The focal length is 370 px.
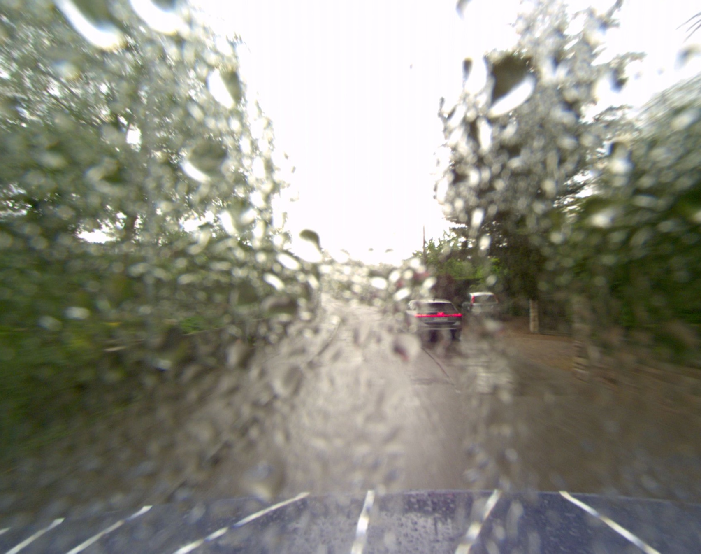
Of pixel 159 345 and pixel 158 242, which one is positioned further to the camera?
pixel 158 242

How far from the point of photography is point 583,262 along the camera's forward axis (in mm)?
5648

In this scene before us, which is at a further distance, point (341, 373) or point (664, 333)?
point (341, 373)

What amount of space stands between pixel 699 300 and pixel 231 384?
701cm

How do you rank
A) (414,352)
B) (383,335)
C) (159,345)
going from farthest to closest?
(383,335) → (414,352) → (159,345)

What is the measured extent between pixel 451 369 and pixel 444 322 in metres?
4.30

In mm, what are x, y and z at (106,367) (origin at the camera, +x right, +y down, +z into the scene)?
(-3024, 1140, 4804)

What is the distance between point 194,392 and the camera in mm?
6453

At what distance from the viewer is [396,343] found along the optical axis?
13.7m

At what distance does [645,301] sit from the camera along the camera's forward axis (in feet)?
14.8

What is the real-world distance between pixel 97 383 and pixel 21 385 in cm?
98

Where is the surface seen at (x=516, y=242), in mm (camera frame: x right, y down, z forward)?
(6801, -1391, 14972)

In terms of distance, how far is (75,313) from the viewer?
7.57m

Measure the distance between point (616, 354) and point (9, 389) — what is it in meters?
7.37

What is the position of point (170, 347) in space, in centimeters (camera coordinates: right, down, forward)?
(-296, 118, 634)

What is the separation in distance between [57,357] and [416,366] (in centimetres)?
702

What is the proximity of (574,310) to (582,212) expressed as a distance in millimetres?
4160

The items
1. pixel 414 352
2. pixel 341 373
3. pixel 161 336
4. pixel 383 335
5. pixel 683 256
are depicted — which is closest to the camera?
pixel 683 256

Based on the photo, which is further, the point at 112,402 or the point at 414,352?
the point at 414,352

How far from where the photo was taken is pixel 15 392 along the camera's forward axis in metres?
3.62

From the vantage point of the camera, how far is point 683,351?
4202mm

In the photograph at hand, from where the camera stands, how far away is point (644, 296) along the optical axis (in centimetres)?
450

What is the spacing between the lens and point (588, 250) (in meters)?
5.29
